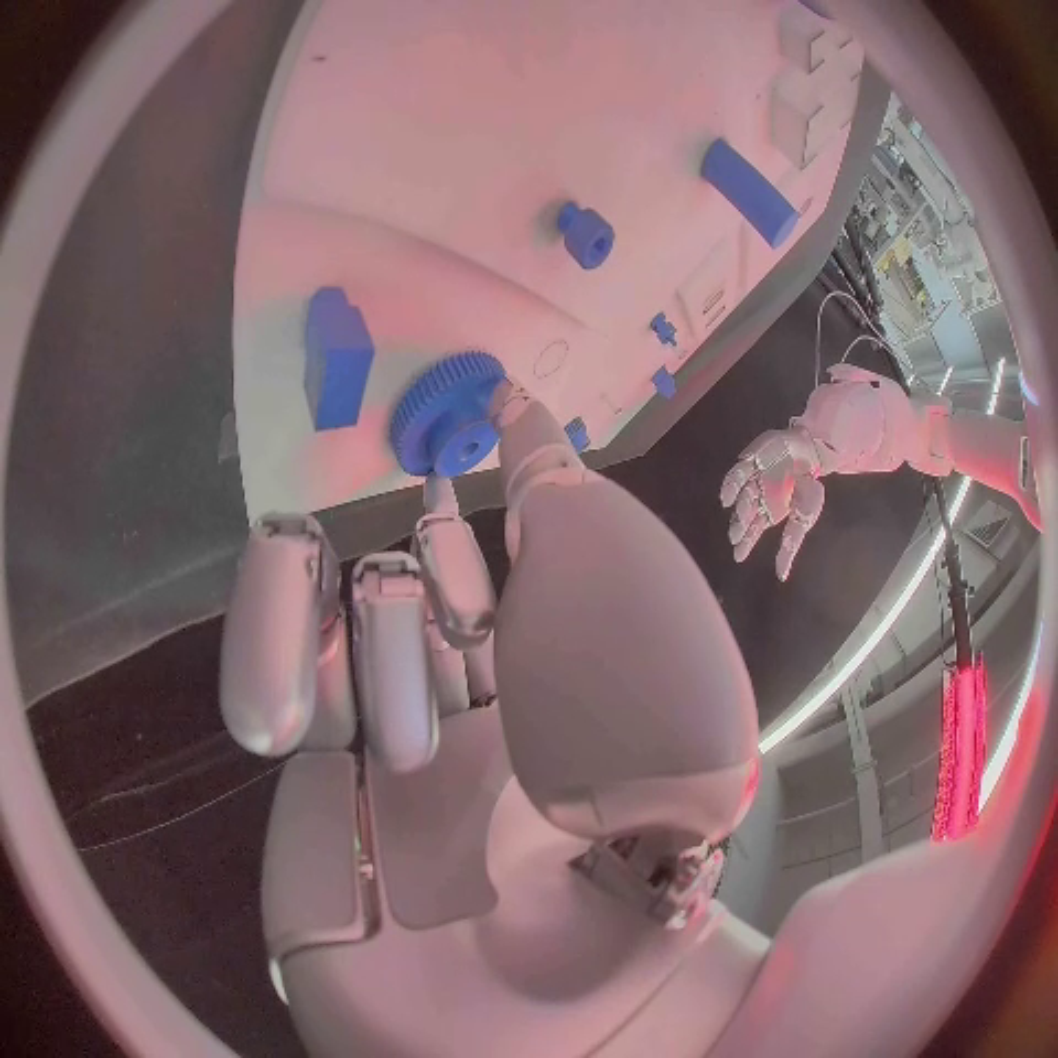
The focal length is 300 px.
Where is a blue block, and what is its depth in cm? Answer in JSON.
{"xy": [333, 351], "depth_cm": 5.4}
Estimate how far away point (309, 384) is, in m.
0.064
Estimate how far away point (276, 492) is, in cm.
10.0
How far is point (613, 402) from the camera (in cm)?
27.4
